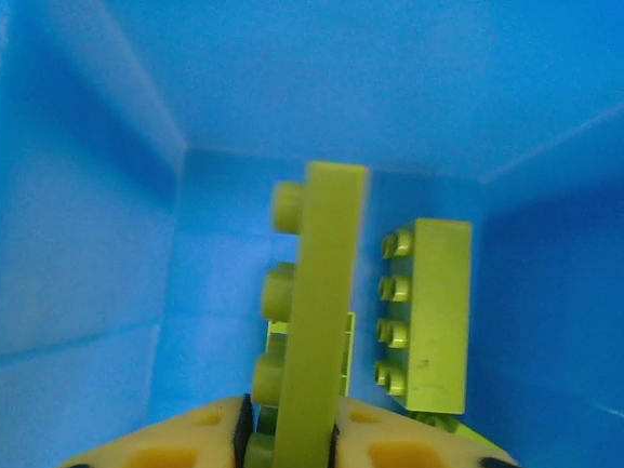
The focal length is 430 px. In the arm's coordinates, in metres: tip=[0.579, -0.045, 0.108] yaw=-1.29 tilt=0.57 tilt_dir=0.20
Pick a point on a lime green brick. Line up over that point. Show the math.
Lime green brick: at (321, 324)
Going straight down, the gripper lands at: (285, 417)
Offset right in the picture ~ 0.005 m
Offset up in the picture ~ 0.020 m
Picture right, in the arm's axes = (cos(yaw), sin(yaw)) = (cos(-1.29), sin(-1.29)) = (0.277, -0.961)
Picture up, in the arm's axes = (-sin(yaw), cos(yaw)) = (0.961, 0.277)
Move = offset right * picture right + offset up * picture up = 0.005 * (0.277, -0.961) + 0.020 * (0.961, 0.277) = (0.021, 0.001) m
New position = tip + move = (0.579, -0.045) + (0.021, 0.001) = (0.600, -0.044) m
Length of the move = sqrt(0.021**2 + 0.001**2) = 0.021 m
Already lined up (within 0.02 m)? 0.021 >= 0.02, so no
